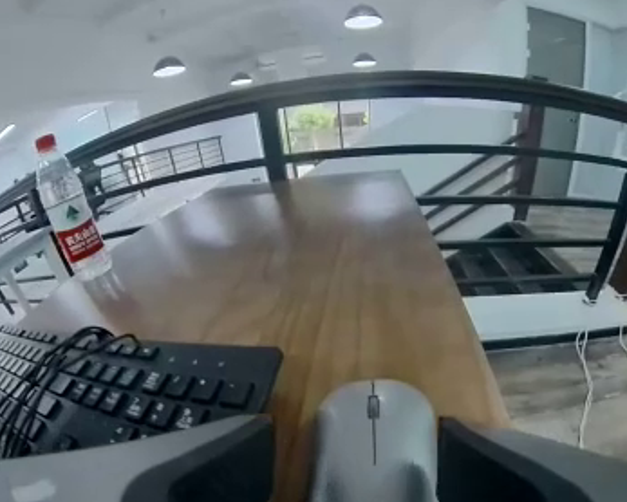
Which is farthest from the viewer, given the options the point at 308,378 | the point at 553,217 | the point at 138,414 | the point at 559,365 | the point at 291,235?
the point at 553,217

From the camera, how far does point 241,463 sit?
6.5 cm

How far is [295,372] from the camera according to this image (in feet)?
0.57

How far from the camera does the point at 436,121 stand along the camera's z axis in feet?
6.33

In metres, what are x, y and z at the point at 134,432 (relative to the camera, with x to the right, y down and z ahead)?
(-0.098, 0.090, 0.114)

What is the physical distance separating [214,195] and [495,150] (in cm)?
90.4

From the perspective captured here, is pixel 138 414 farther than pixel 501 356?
No

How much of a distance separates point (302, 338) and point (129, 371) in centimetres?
12.3

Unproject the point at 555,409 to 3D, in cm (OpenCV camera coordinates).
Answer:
(89.6, 57.3, 67.0)

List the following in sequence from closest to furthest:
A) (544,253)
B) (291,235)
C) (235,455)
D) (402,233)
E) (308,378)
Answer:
(235,455)
(308,378)
(402,233)
(291,235)
(544,253)

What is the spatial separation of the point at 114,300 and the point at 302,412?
309 mm

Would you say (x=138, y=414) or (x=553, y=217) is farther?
(x=553, y=217)

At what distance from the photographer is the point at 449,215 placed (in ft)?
7.51

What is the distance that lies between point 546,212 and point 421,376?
328.9 centimetres

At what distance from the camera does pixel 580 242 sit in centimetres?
86.1

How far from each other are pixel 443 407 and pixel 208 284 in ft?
0.90

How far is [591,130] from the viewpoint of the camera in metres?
2.21

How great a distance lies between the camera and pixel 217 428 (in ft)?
0.23

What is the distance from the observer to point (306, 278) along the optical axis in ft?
0.93

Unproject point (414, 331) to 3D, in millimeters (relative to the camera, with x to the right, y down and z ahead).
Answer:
(74, 59, 186)

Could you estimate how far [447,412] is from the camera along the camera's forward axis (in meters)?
0.12

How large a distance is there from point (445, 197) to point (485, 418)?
0.92m

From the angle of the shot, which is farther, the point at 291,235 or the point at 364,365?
the point at 291,235
